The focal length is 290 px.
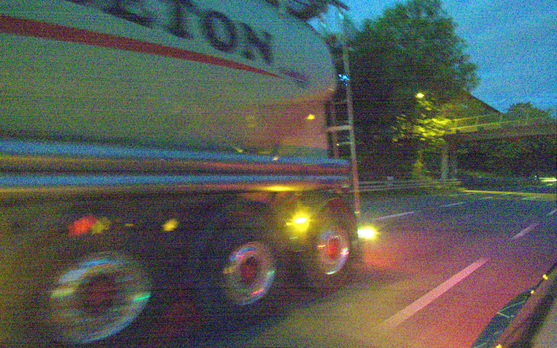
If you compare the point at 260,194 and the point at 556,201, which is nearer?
the point at 260,194

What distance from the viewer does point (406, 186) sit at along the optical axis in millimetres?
20098

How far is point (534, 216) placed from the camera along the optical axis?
9.90m

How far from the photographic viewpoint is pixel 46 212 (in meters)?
2.16

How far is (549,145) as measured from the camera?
44616 millimetres

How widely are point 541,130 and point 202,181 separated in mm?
31935

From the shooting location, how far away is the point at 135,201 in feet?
8.54

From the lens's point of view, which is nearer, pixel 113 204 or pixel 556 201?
pixel 113 204

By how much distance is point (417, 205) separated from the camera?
536 inches

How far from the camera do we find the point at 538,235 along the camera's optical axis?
273 inches

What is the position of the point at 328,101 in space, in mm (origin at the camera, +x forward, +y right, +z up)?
(3777, 710, 866)

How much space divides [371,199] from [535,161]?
56633mm

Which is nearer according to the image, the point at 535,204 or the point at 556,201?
the point at 535,204

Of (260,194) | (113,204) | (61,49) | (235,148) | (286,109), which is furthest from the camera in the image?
(260,194)

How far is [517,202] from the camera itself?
14782 millimetres

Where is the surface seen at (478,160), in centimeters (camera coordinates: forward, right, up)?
(5582, 3942, 184)

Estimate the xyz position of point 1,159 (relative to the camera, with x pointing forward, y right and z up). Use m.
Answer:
(1.71, -1.62, 0.06)

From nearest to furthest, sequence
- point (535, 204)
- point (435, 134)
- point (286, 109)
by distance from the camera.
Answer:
point (286, 109), point (535, 204), point (435, 134)

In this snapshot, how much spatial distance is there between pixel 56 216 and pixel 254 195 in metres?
1.88

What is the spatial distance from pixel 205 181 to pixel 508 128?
31.5 m

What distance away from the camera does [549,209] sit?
12.1 meters

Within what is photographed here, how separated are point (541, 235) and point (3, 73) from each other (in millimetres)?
9750

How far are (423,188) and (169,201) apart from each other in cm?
2360
